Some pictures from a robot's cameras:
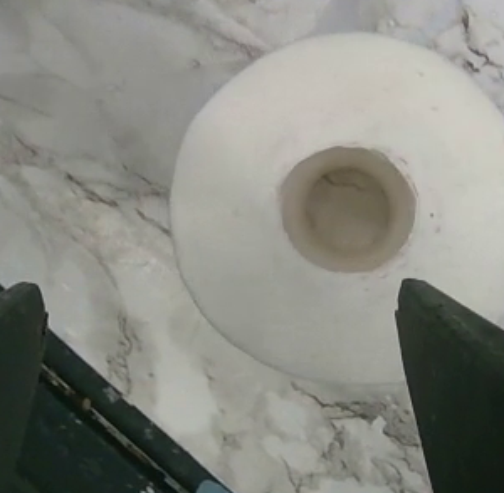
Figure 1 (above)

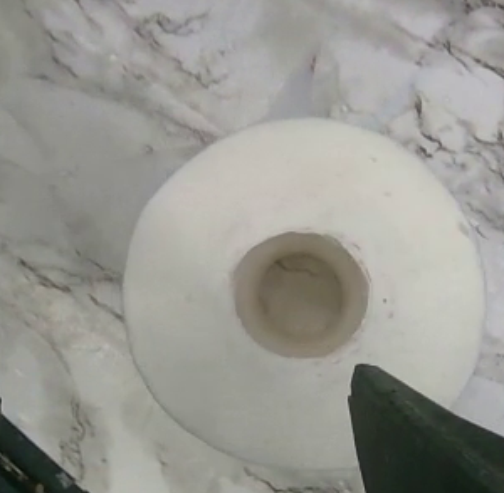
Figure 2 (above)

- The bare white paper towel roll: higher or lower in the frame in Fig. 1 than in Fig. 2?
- higher
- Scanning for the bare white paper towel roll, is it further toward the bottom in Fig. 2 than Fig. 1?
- yes
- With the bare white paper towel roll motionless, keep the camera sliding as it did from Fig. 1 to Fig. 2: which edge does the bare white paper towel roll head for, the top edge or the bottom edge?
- the bottom edge
